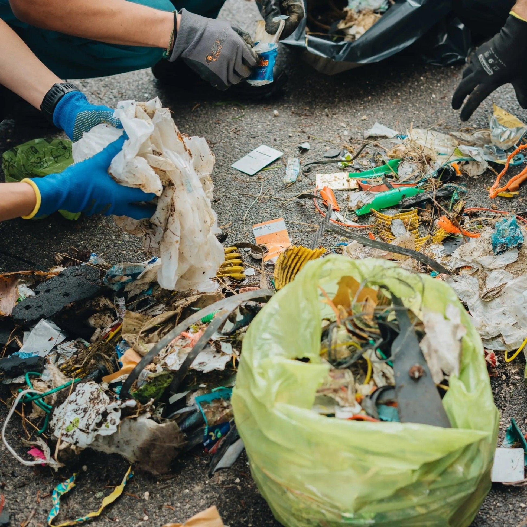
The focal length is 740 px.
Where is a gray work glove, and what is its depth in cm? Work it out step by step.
Location: (214, 50)
Edge pixels: (179, 28), (250, 71)
Span in pixels = √((250 − 179)² + (71 − 28)²) = 83 px
True span ≈ 15.5 cm
Depth = focal length × true span ÷ span in pixels = 740 × 15.5 ÷ 83 = 138.2 cm
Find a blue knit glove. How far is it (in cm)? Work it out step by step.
Location: (89, 190)
Edge pixels: (22, 179), (155, 194)
Span in pixels = √((155 − 22)² + (194 − 179)²) = 134 px
True span ≈ 20.0 cm
Depth = focal length × true span ÷ span in pixels = 740 × 20.0 ÷ 134 = 110.4 cm
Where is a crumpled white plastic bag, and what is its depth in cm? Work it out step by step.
Location: (173, 189)
Edge pixels: (125, 100), (209, 290)
Span in pixels = √((209 − 125)² + (290 − 100)²) = 208 px
True span ≈ 32.0 cm
Depth = focal length × true span ÷ span in pixels = 740 × 32.0 ÷ 208 = 113.8 cm
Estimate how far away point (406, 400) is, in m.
0.94
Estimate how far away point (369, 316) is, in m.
1.01
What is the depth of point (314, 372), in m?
0.92
